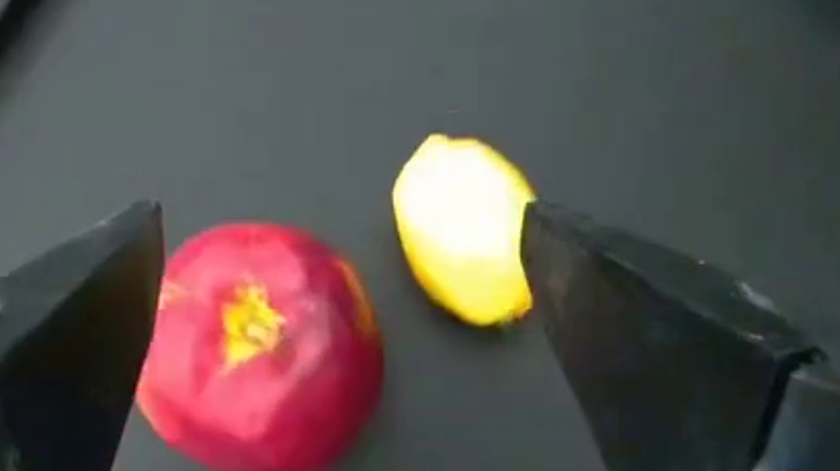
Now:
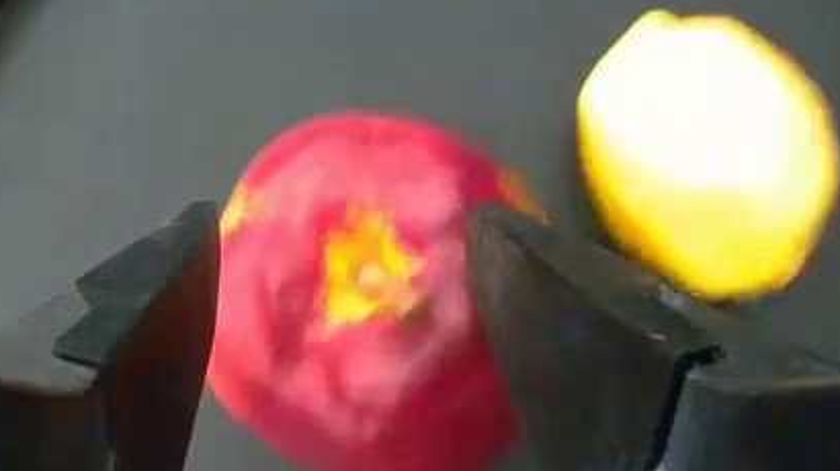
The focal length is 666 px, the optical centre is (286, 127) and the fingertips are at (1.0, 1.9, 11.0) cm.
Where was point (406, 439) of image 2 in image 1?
[280, 433]
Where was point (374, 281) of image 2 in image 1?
[255, 332]
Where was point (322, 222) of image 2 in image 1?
[220, 296]
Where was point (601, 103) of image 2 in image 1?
[406, 198]
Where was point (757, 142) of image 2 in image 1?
[496, 221]
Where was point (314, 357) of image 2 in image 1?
[220, 385]
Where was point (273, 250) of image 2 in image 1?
[189, 319]
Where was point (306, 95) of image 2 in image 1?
[201, 211]
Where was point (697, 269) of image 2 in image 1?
[469, 306]
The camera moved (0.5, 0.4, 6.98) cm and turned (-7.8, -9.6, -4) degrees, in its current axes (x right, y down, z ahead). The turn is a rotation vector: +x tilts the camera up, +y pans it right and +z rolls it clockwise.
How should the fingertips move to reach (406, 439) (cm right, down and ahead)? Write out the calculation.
Match in image 1: (280, 433)
Lens distortion: small
Without the rotation = (280, 433) rotated by (7.8, 9.6, 4) degrees = (372, 334)
Disparity in y = 334 − 439 = -105 px
Pixels from centre = 334 − 127 = 207 px
Depth = (focal length × move down − pixels from centre × move ahead) ÷ disparity = (666 × 0.4 − 207 × 6.98) ÷ (-105) = (266.4 − 1444.86) ÷ (-105) = -1178.46 ÷ (-105) = 11.2 cm
Right of the camera = (x − centre x) × depth ÷ focal length = (406 − 286) × 11.2 ÷ 666 = 2.0 cm
Down from the camera = (y − centre y) × depth ÷ focal length = (439 − 127) × 11.2 ÷ 666 = 5.2 cm
From the fingertips = (right, down, depth) − fingertips = (2.0, 5.2, 11.2) − (1.0, 1.9, 11.0) = (1.0, 3.3, 0.2) cm
Between the fingers? no
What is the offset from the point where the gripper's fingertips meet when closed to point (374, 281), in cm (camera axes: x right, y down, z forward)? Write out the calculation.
Match in image 1: (255, 332)
Lens distortion: small
Without the rotation = (255, 332) rotated by (7.8, 9.6, 4) degrees = (356, 238)
Disparity in y = 238 − 281 = -43 px
Pixels from centre = 238 − 127 = 111 px
Depth = (focal length × move down − pixels from centre × move ahead) ÷ disparity = (666 × 0.4 − 111 × 6.98) ÷ (-43) = (266.4 − 774.78) ÷ (-43) = -508.38 ÷ (-43) = 11.8 cm
Right of the camera = (x − centre x) × depth ÷ focal length = (374 − 286) × 11.8 ÷ 666 = 1.6 cm
Down from the camera = (y − centre y) × depth ÷ focal length = (281 − 127) × 11.8 ÷ 666 = 2.7 cm
From the fingertips = (right, down, depth) − fingertips = (1.6, 2.7, 11.8) − (1.0, 1.9, 11.0) = (0.6, 0.8, 0.8) cm
Between the fingers? maybe
